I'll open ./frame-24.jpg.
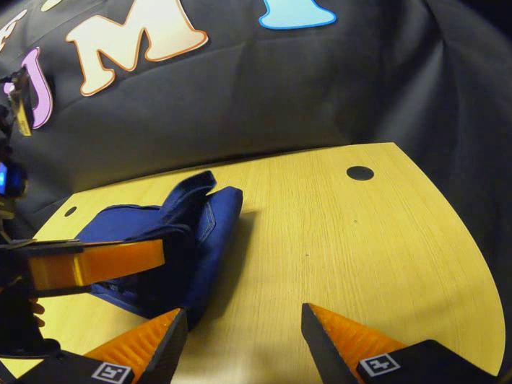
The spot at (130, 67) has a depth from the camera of 15.5 inches.
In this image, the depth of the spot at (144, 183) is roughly 22.6 inches.
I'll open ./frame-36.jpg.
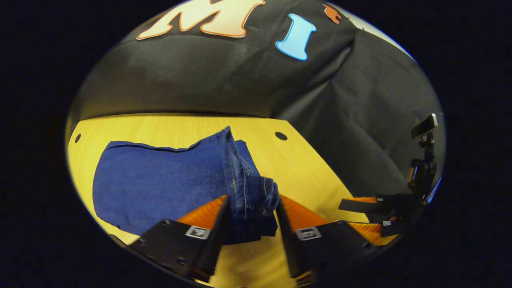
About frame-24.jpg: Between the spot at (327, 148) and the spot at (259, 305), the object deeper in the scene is the spot at (327, 148).
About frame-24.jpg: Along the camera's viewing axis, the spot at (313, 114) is 18.8 inches out.
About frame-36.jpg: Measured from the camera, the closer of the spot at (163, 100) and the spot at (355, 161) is the spot at (163, 100).
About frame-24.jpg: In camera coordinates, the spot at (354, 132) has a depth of 19.8 inches.
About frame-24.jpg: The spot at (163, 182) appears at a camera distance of 21.7 inches.
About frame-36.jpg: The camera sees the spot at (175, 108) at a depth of 12.9 inches.
